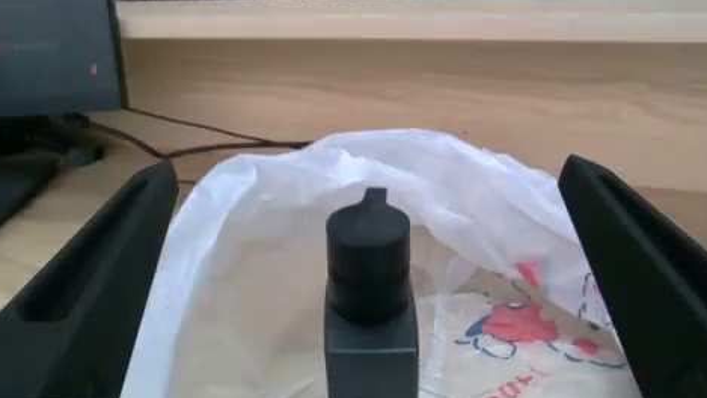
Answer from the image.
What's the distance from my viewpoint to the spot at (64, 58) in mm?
407 mm.
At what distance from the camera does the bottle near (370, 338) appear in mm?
171 mm.
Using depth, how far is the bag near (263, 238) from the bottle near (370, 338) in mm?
117 mm.
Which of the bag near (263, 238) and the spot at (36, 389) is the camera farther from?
The bag near (263, 238).
